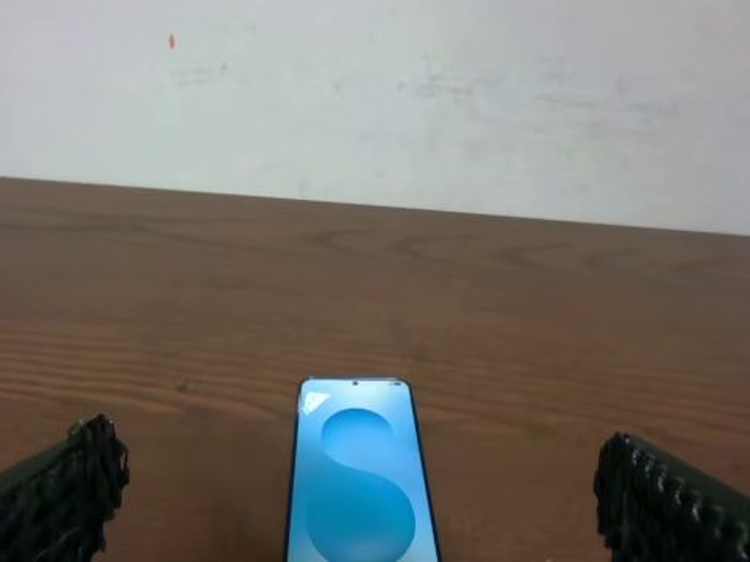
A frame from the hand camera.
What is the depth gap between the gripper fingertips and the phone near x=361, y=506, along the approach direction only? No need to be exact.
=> 11 centimeters from the fingertips.
